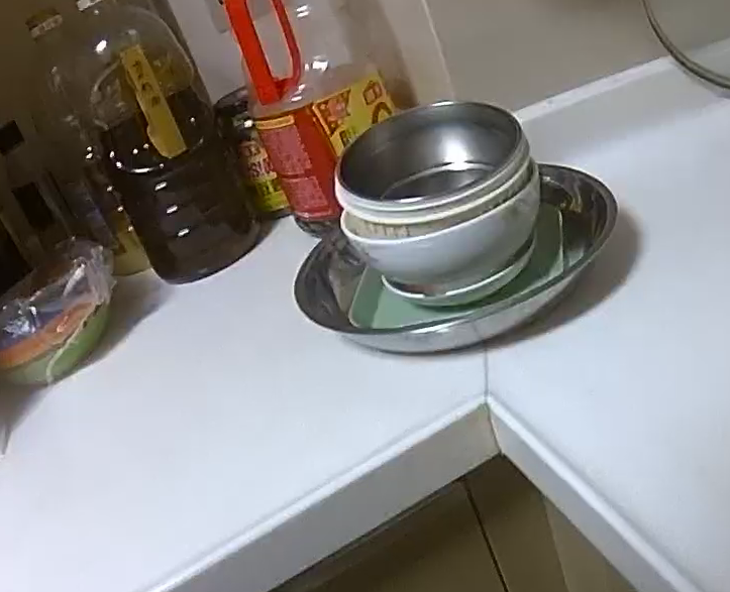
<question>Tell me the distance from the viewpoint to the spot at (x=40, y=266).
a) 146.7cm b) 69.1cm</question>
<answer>b</answer>
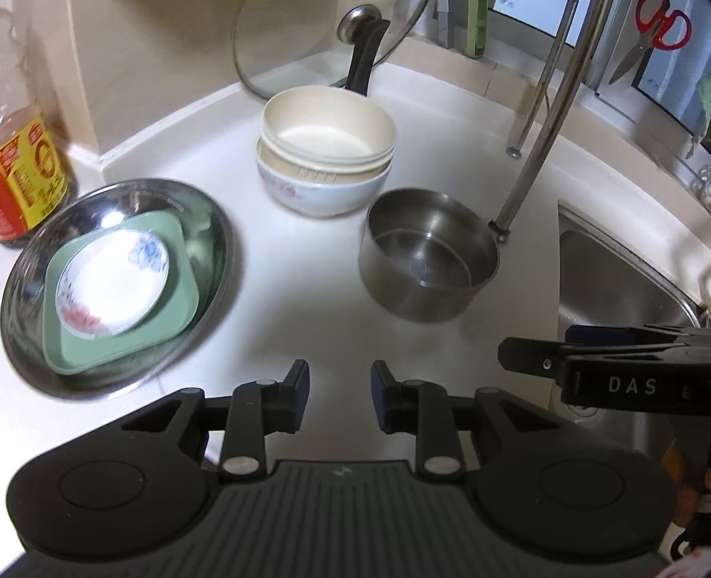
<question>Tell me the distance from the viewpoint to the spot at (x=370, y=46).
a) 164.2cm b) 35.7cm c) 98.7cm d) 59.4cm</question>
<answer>b</answer>
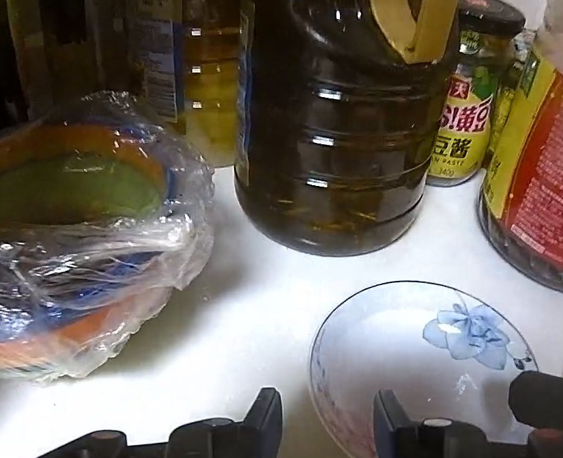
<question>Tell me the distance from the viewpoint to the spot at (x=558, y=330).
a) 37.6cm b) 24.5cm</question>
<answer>b</answer>
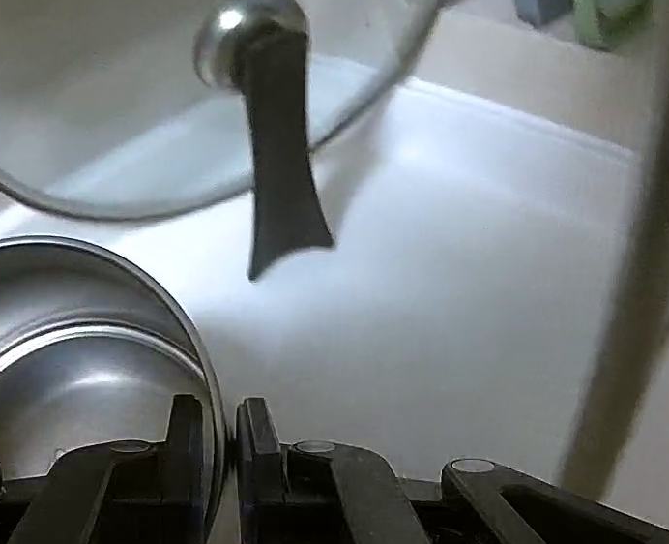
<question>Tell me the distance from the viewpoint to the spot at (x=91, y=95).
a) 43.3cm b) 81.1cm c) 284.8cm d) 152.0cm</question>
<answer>a</answer>
